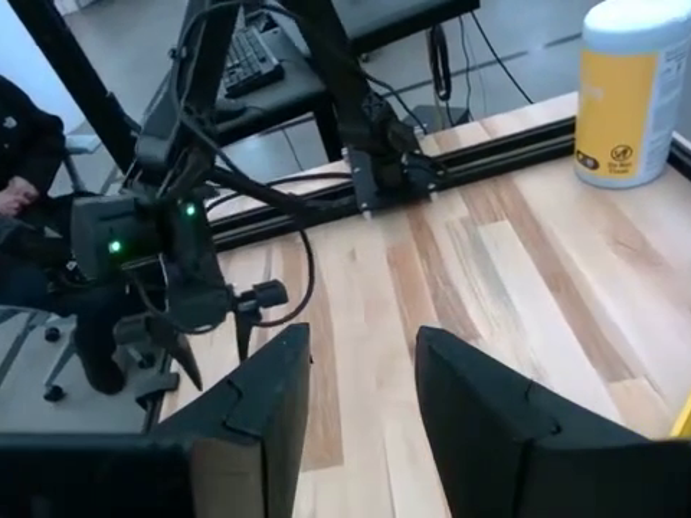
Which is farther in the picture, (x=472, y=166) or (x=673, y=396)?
(x=472, y=166)

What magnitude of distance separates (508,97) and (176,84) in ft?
7.563

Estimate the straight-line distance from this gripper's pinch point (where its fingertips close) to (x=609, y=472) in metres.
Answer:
0.067

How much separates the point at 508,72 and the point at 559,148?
7.102 feet

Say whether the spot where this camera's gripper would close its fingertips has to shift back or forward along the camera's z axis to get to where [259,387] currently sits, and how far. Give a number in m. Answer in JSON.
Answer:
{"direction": "back", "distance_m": 0.038}

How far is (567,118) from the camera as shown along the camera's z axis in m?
0.777

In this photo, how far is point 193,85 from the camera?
16.89 inches

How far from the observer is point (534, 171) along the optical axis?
0.730 metres

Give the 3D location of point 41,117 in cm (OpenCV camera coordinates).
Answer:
(-99.2, -46.2, 146.3)

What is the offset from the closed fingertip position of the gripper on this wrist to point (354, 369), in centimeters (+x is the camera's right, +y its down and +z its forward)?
(0.6, 11.0, 44.2)

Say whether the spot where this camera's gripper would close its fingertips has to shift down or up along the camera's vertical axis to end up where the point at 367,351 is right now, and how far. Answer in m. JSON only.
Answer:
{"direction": "down", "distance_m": 0.092}

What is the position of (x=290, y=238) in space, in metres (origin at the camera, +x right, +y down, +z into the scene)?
(-0.092, -0.034, 0.773)

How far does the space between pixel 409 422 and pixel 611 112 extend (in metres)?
0.447

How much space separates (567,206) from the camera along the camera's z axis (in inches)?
25.96

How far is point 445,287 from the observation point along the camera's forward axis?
610 millimetres

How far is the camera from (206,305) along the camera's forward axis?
42.9 centimetres

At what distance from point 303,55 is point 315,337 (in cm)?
86.5

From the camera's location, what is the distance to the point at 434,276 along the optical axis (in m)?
0.628

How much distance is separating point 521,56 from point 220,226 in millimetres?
2556

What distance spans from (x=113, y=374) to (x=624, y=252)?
1.717 metres

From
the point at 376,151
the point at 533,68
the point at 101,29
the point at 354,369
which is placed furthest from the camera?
the point at 101,29

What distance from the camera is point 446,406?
0.085 meters

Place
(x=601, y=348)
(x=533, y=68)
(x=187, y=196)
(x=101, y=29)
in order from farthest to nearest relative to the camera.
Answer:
(x=101, y=29) > (x=533, y=68) > (x=601, y=348) > (x=187, y=196)

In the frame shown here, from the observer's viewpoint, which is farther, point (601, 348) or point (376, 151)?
point (376, 151)

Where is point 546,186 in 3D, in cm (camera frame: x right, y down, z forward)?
(29.3, -10.6, 70.2)

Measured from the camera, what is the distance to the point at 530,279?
58.2cm
